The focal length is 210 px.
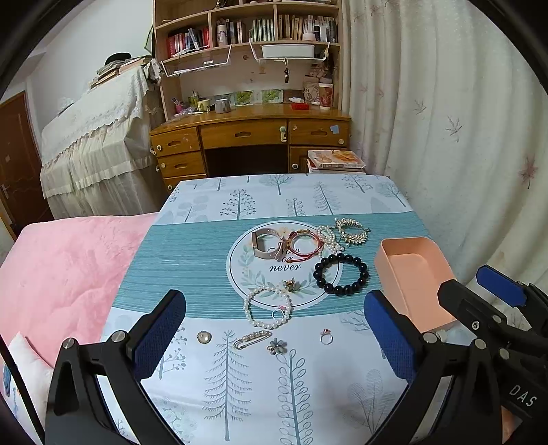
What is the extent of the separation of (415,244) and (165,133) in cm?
128.9

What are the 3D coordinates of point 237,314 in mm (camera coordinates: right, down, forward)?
(-52, 121, 293)

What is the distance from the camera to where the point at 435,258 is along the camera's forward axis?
0.304 m

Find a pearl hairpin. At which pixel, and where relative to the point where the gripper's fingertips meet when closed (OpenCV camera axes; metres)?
(251, 339), offset (-0.029, 0.113, 0.132)

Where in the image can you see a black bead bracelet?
(341, 274)

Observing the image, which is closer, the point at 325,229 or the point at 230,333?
the point at 230,333

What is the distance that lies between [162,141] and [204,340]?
1.198 metres

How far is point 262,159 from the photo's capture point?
126.0 cm

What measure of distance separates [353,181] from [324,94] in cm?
83.9

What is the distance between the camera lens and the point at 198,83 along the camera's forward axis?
1.229 metres

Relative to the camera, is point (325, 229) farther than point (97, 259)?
No

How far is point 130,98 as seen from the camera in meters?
0.894

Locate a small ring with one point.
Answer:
[325, 337]

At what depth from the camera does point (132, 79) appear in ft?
2.774

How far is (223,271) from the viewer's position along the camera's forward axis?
1.161 feet

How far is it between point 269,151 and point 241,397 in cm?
122.9

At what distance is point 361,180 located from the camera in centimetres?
56.4

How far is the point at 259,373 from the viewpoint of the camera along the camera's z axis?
226mm

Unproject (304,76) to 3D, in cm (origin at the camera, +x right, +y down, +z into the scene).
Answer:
(22.8, -111.9, 120.1)

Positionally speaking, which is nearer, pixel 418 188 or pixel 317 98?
pixel 418 188

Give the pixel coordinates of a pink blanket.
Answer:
(58, 274)

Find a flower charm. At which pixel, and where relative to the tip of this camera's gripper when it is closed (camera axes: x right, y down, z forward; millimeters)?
(275, 346), offset (4, 118, 123)

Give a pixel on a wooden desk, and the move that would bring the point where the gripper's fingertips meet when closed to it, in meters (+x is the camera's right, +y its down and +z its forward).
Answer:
(249, 136), offset (-0.125, -0.555, 0.928)
